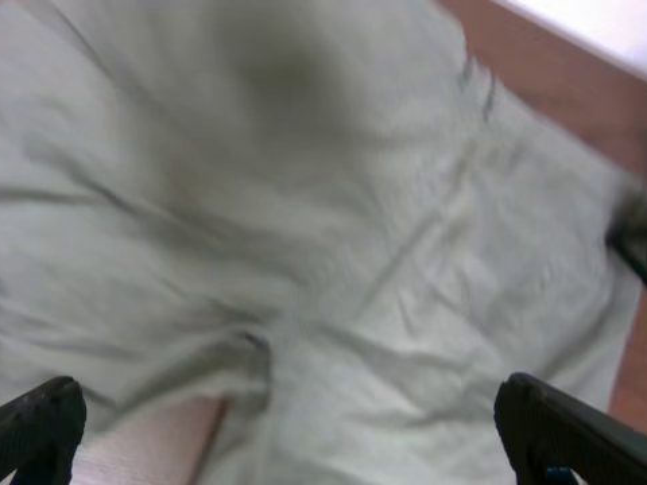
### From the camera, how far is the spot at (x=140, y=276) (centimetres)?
27.8 cm

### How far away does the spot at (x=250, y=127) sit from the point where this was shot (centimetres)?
31.8 cm

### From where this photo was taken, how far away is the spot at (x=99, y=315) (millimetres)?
266 mm

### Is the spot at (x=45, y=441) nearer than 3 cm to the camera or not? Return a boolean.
false

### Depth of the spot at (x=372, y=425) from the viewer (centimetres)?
31.7 cm

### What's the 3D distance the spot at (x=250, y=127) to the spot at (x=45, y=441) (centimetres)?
27.1 cm

